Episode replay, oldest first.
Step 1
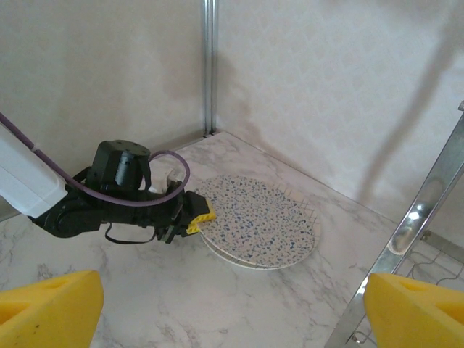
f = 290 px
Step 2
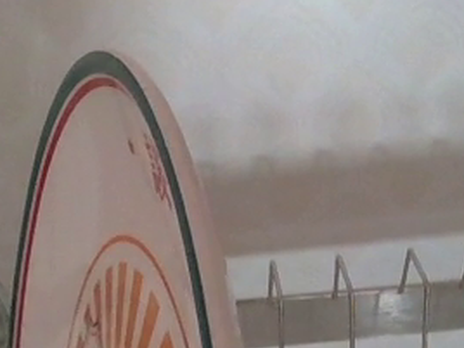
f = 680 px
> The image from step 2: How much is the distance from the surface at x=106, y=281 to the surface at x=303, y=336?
0.161 metres
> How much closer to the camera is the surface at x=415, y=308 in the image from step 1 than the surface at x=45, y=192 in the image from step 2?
0.119 metres
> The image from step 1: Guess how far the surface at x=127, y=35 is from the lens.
0.655 metres
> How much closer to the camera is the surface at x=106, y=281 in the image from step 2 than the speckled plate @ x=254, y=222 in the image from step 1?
0.414 metres
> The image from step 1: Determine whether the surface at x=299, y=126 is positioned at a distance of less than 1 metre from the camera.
Yes
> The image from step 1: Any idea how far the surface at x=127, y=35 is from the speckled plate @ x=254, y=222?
0.512 metres
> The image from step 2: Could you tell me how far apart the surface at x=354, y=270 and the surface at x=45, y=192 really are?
0.231 metres
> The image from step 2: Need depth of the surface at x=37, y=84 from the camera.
0.303 metres
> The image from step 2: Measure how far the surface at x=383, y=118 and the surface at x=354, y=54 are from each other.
0.038 metres
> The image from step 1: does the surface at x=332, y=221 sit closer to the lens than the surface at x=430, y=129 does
No
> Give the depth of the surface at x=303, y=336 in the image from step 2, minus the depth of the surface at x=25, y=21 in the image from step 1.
-0.215 metres
